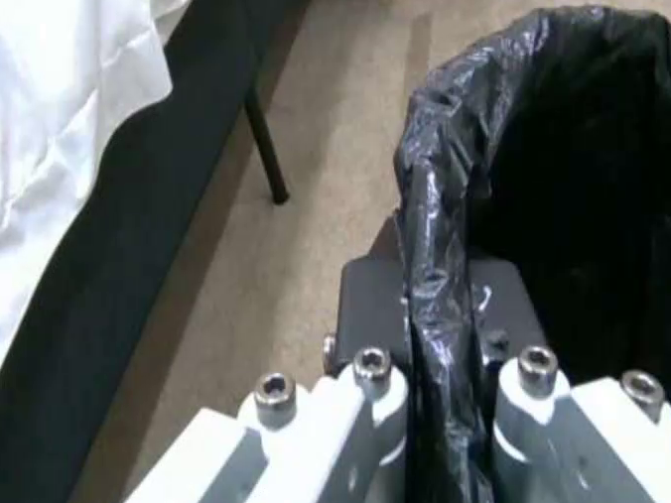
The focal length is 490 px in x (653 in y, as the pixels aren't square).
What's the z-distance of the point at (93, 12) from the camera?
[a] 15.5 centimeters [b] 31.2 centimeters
[b]
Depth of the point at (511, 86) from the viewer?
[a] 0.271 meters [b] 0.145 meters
[b]
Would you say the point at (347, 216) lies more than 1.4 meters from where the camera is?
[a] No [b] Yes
[a]
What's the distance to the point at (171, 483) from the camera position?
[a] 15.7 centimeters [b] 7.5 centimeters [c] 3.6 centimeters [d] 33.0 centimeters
[b]
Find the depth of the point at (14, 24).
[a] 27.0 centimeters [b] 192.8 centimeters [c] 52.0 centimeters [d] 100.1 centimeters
[a]
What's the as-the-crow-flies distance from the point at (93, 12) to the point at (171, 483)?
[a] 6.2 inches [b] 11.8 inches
[b]
